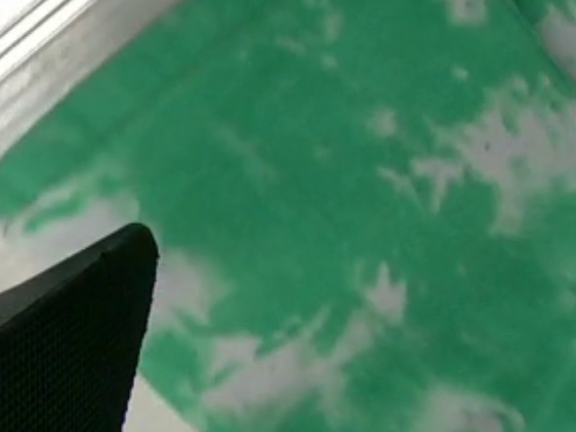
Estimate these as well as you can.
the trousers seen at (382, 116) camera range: 20.6 centimetres
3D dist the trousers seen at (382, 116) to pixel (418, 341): 6.6 centimetres
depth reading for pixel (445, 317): 22.5 centimetres
